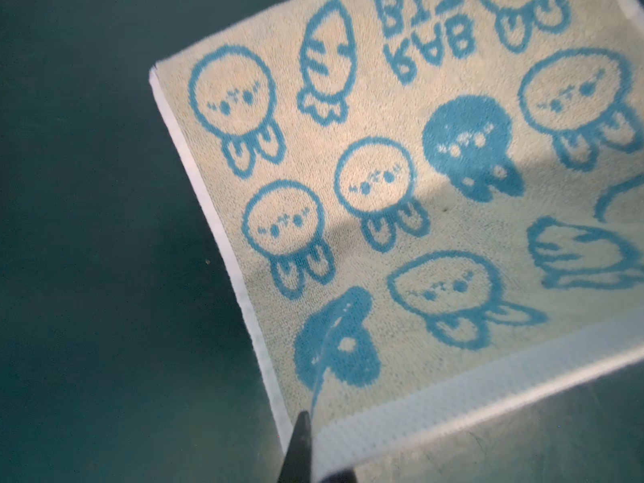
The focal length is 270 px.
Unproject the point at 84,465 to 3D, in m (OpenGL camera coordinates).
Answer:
(-0.153, -0.134, -0.158)

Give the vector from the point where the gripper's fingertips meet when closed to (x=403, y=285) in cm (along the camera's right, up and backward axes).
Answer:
(4.5, 3.6, -4.5)

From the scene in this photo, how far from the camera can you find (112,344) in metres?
0.165

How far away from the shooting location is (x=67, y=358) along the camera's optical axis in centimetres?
16.4

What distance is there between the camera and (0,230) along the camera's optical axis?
0.172m

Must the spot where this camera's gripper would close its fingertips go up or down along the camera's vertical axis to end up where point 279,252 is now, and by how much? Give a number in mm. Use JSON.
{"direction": "up", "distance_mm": 50}

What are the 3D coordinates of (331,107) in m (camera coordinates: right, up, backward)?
(0.005, 0.074, -0.168)

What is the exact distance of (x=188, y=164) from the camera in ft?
0.566

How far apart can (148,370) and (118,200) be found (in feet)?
0.342

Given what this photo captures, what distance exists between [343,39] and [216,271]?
152 mm

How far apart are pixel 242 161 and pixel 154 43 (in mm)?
99

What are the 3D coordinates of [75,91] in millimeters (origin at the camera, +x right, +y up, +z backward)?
(-164, 93, -181)

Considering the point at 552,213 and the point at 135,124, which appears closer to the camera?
the point at 552,213

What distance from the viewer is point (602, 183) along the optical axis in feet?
0.475

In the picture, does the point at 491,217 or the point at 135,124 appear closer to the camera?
the point at 491,217

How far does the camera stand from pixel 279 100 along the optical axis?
0.557 ft

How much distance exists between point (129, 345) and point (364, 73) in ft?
0.704

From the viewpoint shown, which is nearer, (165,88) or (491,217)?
(491,217)

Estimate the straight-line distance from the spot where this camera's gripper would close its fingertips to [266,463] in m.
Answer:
0.104

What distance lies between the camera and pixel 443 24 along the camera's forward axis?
16.6 centimetres

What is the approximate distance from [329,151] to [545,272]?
0.402 feet

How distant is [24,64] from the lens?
0.599ft

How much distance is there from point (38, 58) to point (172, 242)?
0.149 m

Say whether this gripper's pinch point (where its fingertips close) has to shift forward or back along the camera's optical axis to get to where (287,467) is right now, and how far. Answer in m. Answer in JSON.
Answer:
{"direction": "back", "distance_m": 0.026}

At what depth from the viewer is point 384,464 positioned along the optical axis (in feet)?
0.520
